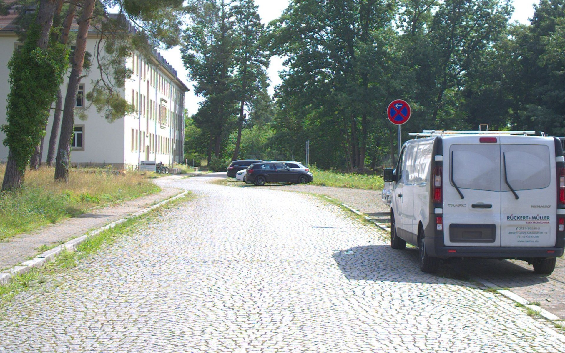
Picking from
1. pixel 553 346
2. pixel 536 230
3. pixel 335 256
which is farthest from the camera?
pixel 335 256

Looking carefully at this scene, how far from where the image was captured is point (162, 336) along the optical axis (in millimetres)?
8327

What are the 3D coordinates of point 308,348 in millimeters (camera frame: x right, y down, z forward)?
(216, 1355, 7828)

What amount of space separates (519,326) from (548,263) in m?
5.22

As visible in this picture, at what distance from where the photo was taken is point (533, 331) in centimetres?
895

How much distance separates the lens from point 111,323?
29.4 ft

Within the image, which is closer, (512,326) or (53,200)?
(512,326)

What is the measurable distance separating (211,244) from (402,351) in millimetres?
9256

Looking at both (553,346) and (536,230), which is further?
(536,230)

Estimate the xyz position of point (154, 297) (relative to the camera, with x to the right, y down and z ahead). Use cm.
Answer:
(-134, 132, 1070)

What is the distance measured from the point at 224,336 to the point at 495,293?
4.65 metres

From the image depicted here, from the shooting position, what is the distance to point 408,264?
47.8 ft

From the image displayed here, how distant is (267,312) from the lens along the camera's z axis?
9587mm

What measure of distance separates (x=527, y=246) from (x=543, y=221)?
406 mm

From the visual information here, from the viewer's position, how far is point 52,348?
7895 mm

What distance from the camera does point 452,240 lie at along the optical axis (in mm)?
13366

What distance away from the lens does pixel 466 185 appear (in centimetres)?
1337

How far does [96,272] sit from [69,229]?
271 inches

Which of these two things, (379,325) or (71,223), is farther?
(71,223)

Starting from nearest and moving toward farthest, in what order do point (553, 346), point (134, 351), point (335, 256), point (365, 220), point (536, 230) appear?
point (134, 351) < point (553, 346) < point (536, 230) < point (335, 256) < point (365, 220)

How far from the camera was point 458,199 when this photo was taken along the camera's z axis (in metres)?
13.4

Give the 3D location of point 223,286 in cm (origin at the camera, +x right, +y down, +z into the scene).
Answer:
(-65, 128, 1144)

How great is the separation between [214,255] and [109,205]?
13623 mm
